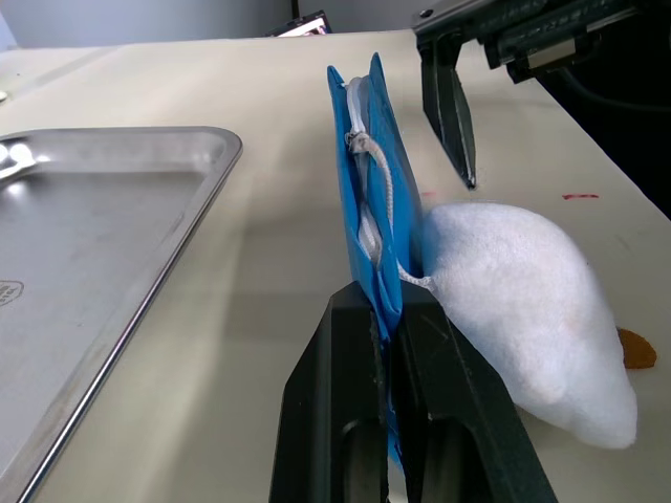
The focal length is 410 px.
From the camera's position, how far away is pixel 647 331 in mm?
158

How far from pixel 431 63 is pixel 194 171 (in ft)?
0.602

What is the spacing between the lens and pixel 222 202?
0.852 feet

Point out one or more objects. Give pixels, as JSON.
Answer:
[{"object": "white cord", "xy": [385, 173]}]

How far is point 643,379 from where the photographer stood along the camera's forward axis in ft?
0.465

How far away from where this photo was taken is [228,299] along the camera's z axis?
191mm

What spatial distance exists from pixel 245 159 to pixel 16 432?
21.4cm

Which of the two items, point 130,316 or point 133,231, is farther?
point 133,231

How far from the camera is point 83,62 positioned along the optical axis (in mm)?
640

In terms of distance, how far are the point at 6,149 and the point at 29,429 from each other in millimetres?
274

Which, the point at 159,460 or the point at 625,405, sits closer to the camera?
the point at 625,405

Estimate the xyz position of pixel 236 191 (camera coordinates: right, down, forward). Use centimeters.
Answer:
(-6.6, -4.0, 27.0)

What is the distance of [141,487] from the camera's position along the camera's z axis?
12.8 centimetres

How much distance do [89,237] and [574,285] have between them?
0.250 m

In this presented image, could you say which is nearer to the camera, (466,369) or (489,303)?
(466,369)

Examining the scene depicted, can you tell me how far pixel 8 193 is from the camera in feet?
0.991

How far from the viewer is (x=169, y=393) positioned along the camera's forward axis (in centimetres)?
15.4

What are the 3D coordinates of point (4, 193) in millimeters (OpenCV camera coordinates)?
(-248, -44, 303)
